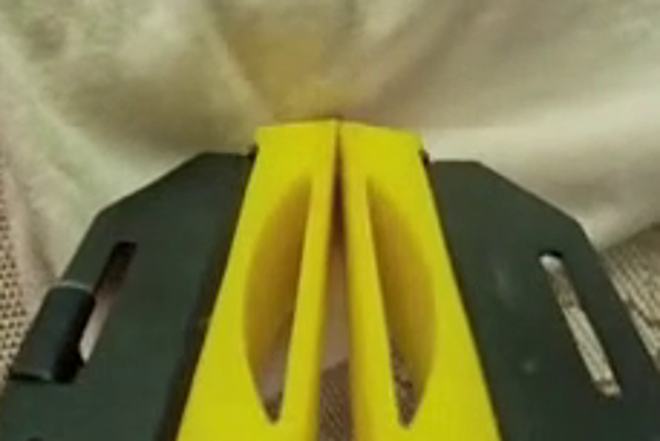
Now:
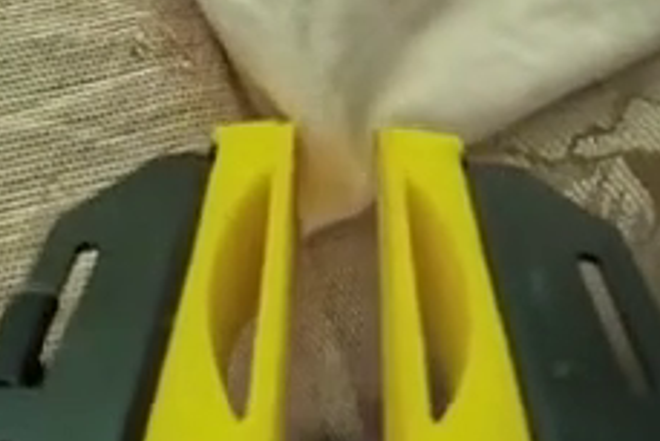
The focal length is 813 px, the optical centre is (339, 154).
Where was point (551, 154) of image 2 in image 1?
hidden
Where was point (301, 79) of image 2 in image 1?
hidden
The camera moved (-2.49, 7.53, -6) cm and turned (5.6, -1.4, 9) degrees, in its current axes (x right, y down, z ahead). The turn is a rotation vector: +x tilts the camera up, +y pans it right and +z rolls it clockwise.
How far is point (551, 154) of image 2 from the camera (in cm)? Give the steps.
Same point in image 1: hidden, so can't triangulate
Estimated depth ≈ 25.8 cm
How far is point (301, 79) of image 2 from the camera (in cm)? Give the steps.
Same point in image 1: hidden, so can't triangulate
Estimated depth ≈ 22.1 cm
